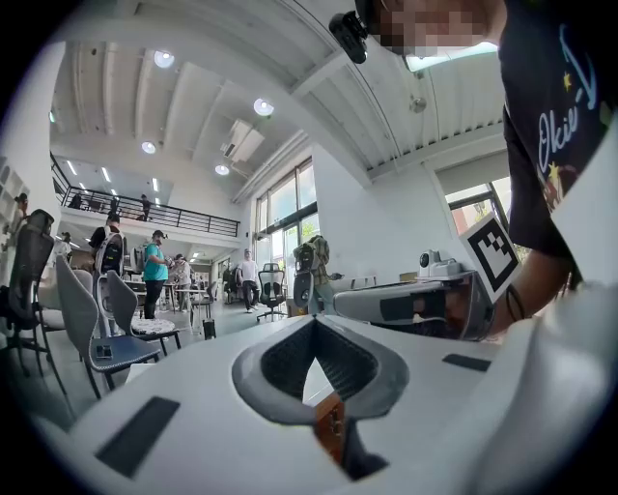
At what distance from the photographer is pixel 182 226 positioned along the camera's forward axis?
4486 millimetres

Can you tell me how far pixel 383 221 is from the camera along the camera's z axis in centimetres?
225.7

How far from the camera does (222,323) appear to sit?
2261mm

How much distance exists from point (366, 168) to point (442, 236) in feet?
5.532

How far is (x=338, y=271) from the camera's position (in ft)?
8.903

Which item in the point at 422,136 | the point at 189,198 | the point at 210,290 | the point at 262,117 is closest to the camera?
the point at 422,136

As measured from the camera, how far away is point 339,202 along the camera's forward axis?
2872mm

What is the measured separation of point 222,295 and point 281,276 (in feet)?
13.841

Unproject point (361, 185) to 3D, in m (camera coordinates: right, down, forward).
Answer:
(0.901, -1.060, 2.439)

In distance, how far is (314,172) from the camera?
3.456m

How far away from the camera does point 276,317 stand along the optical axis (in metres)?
2.796

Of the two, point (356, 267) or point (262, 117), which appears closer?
point (356, 267)

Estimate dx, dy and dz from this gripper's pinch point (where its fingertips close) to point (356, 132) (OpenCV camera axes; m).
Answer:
(0.615, -1.586, 1.564)

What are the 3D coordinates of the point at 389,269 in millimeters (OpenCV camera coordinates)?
(1230, 398, 2117)

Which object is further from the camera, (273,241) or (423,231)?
(273,241)

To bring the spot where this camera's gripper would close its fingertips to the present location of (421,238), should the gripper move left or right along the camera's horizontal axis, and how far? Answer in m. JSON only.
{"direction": "right", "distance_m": 1.611}

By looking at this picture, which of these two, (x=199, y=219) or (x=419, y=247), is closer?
(x=419, y=247)

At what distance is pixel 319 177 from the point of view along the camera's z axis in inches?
130.95

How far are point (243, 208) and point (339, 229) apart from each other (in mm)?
5066

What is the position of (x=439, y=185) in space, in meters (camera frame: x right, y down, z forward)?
(1.953, -0.897, 1.701)

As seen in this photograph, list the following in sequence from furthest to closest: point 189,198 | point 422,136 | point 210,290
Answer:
point 189,198
point 210,290
point 422,136

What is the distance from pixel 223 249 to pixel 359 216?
20.156ft

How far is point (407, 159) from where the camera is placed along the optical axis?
1.956m

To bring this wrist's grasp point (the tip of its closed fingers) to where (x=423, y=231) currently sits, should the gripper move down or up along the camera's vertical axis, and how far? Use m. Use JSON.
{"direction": "up", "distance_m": 0.237}

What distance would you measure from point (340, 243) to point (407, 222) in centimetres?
123.0

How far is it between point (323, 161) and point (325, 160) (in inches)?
2.43

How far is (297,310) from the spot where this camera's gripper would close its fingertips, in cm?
246.5
